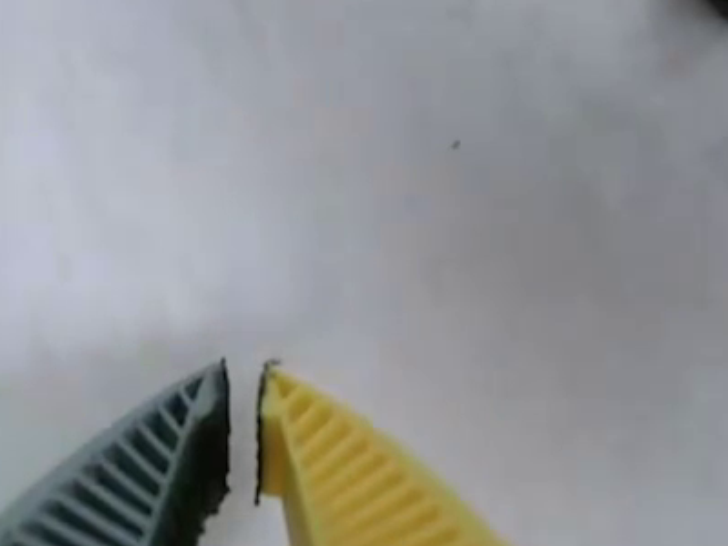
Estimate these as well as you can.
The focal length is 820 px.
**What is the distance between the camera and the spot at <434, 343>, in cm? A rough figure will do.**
16 cm

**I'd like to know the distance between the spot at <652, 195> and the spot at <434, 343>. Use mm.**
48 mm

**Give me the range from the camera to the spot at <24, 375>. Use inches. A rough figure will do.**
6 in

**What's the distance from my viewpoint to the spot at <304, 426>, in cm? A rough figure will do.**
12 cm

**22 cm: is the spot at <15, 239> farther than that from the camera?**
no

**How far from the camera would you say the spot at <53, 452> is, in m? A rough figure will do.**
0.15 m

